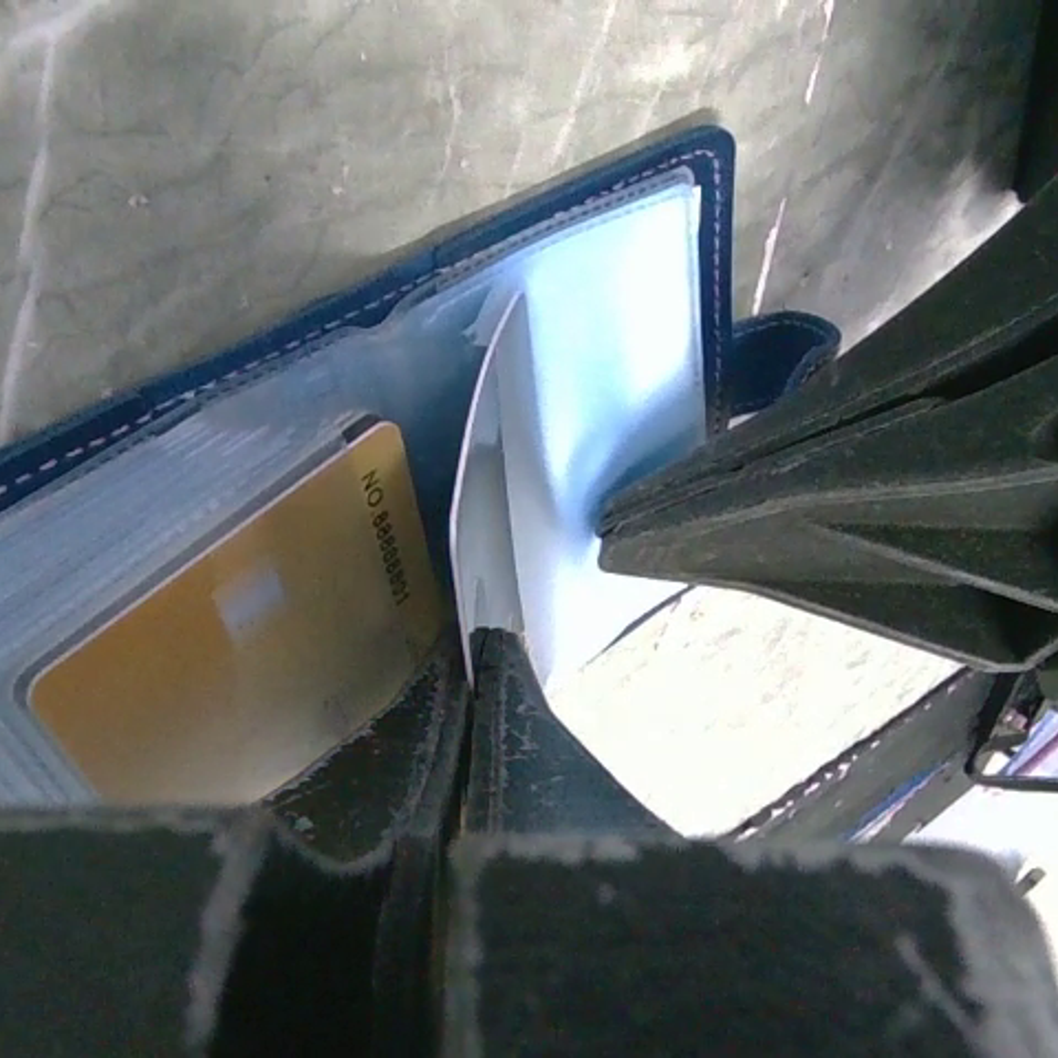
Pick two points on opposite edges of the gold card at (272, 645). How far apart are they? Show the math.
Physical size: about 5.5 cm
Edge pixels: (90, 782), (422, 533)
Apparent size = sqrt((422 - 90)^2 + (782 - 533)^2) = 415 px
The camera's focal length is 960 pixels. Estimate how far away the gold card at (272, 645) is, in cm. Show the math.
Depth = focal length * physical size / apparent size = 960 * 5.5 / 415 = 12.7 cm
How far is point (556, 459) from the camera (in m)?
0.165
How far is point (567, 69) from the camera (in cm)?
13.2
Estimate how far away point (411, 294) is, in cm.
13.2
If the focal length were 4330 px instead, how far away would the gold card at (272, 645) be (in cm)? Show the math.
Depth = focal length * physical size / apparent size = 4330 * 5.5 / 415 = 57.4 cm
